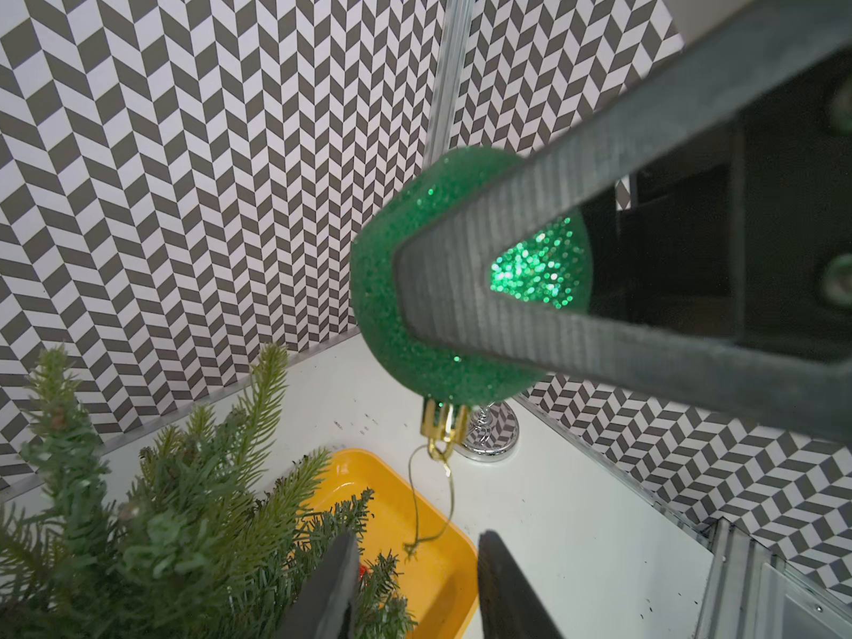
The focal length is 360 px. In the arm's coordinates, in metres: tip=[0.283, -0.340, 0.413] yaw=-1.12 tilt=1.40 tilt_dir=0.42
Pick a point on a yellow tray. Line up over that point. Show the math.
Yellow tray: at (440, 573)
Where the gripper would land: (393, 537)
Offset right in the picture ≈ 0.121 m
Offset up in the picture ≈ 0.147 m (as if seen from straight overhead; perspective puts the point's pixel below the landing spot)
Picture right, in the arm's axes = (cos(yaw), sin(yaw)) = (cos(-1.12), sin(-1.12)) = (0.436, -0.900)
Picture up, in the arm's axes = (-sin(yaw), cos(yaw)) = (0.900, 0.436)
Move = offset right × picture right + offset up × picture up = 0.121 × (0.436, -0.900) + 0.147 × (0.900, 0.436) = (0.185, -0.045) m
Target = tip + move = (0.283, -0.340) + (0.185, -0.045) = (0.468, -0.385) m
Distance to move = √(0.185² + (-0.045)²) = 0.190 m
Lined up already (within 0.02 m)? 0.190 ≥ 0.02, so no
